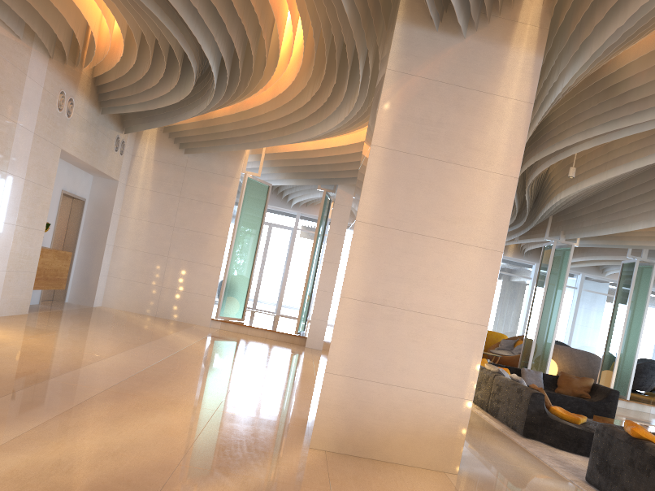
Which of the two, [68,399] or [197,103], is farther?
[197,103]

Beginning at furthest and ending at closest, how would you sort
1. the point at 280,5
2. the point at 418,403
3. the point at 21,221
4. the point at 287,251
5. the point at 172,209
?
the point at 287,251 → the point at 172,209 → the point at 21,221 → the point at 280,5 → the point at 418,403

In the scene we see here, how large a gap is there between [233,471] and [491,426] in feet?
16.8

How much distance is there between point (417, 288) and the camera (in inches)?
230

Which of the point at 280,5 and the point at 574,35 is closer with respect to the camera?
the point at 574,35

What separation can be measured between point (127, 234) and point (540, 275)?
9.27 meters

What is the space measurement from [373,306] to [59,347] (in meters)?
4.51

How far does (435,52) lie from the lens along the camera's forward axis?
19.5ft

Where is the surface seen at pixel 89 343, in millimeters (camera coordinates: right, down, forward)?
(-3048, 1267, 9423)

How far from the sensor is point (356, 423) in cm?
576

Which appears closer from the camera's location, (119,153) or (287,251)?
(119,153)

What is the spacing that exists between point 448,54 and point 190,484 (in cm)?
387

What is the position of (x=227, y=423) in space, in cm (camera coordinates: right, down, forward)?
(-85, 151, 611)

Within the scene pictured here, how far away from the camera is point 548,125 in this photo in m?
8.94

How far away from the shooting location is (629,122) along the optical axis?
7160 millimetres

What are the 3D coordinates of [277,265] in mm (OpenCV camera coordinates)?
(-1575, 644, 23046)

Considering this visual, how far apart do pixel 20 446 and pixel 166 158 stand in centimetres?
1186

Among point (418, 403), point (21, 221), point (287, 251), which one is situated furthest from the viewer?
point (287, 251)

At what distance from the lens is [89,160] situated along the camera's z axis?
1303 centimetres

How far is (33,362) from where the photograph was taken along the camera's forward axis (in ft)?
23.8

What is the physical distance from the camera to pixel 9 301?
1063cm

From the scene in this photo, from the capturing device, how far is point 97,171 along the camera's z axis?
45.7 ft

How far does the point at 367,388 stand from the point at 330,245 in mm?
9737
